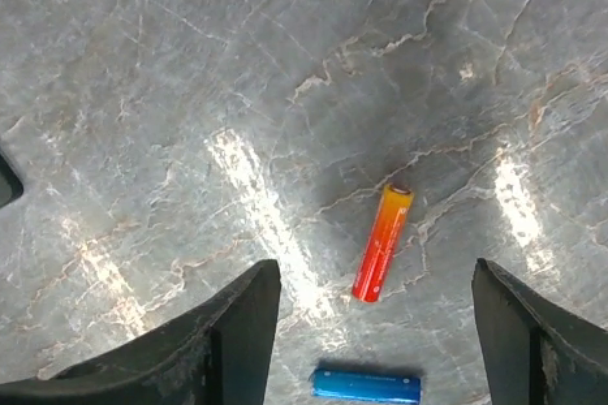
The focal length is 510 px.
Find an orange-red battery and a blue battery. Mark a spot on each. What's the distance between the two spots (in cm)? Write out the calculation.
Orange-red battery: at (397, 201), depth ≈ 17.0 cm
Blue battery: at (336, 384), depth ≈ 19.6 cm
Difference in the image plane ≈ 7.4 cm
Depth difference = 19.6 − 17.0 = 2.6 cm
Straight-line distance = √(difference in the image plane² + depth difference²) = √(7.4² + 2.6²) = 7.8 cm
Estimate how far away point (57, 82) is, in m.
0.17
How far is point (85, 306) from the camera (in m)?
0.20
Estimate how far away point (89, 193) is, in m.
0.18
